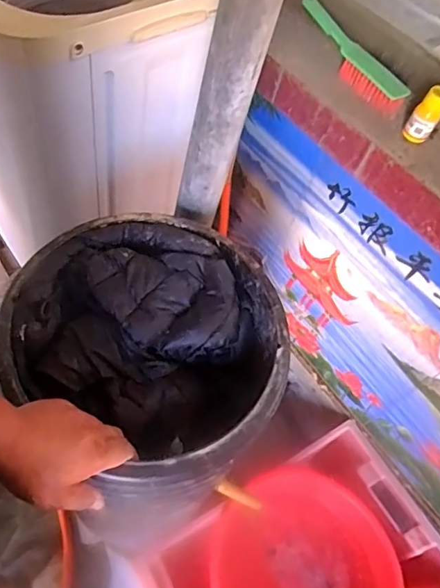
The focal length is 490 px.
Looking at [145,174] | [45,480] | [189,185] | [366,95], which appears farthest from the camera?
[145,174]

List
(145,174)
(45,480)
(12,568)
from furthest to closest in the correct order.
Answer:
(12,568)
(145,174)
(45,480)

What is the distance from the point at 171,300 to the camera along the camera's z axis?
58.6cm

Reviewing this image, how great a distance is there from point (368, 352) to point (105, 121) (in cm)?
68.0

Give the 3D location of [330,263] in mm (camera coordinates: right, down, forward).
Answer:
(212, -62, 1004)

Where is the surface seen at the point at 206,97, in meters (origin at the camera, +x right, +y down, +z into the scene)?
(-0.016, -0.213, 0.526)

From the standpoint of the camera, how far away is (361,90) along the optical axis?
756 millimetres

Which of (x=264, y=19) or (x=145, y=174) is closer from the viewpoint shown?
(x=264, y=19)

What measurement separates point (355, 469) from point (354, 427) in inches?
3.52

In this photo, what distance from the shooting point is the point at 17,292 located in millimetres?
551

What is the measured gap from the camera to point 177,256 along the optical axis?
612 mm

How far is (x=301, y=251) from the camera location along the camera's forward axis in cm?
105.1

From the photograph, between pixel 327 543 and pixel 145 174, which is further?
pixel 327 543

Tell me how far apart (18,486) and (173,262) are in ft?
1.004

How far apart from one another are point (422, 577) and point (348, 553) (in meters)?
0.165

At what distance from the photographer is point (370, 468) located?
114.2cm

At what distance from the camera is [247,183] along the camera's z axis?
108.9 cm

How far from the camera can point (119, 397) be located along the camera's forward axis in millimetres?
551

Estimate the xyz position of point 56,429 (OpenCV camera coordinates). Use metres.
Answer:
(-0.149, 0.121, 0.438)

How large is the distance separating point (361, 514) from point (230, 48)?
956mm

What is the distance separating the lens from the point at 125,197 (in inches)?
35.17

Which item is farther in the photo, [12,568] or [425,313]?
[12,568]

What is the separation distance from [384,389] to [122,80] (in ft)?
2.569
